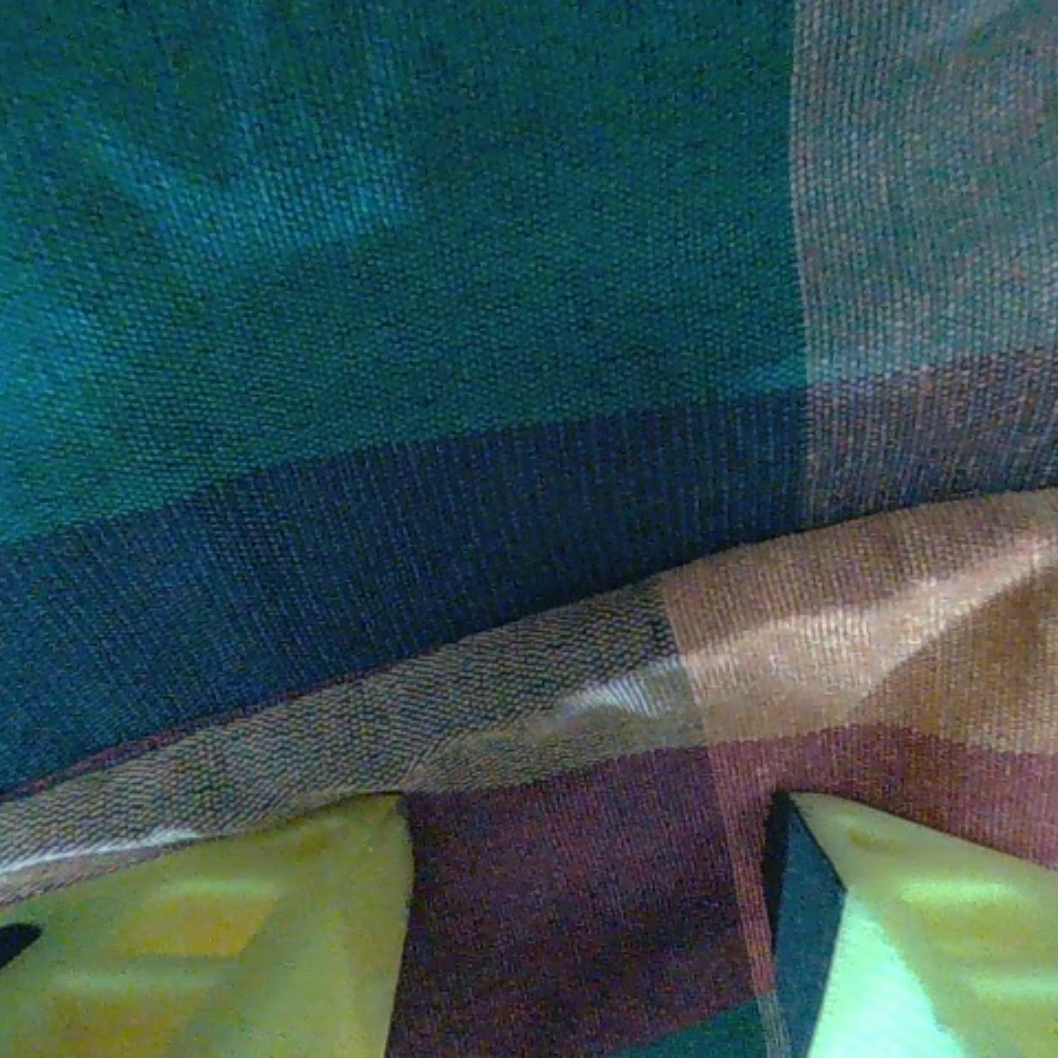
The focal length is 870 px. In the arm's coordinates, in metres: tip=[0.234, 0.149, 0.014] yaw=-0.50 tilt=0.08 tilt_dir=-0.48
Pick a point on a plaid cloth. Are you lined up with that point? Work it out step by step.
Plaid cloth: at (333, 340)
Where the gripper would land: (594, 838)
Error right in the image: about -0.020 m
Error up in the image: about 0.055 m
Image right, in the arm's axes = (cos(yaw), sin(yaw)) = (cos(-0.50), sin(-0.50)) = (0.878, -0.479)
Image up, in the arm's axes = (-sin(yaw), cos(yaw)) = (0.479, 0.878)
Move = error right * image right + error up * image up = -0.020 * (0.878, -0.479) + 0.055 * (0.479, 0.878) = (0.009, 0.058) m
New position = tip + move = (0.234, 0.149) + (0.009, 0.058) = (0.243, 0.207) m
Distance to move = sqrt(0.009^2 + 0.058^2) = 0.059 m
Lined up (within 0.02 m)? 0.059 >= 0.02, so no
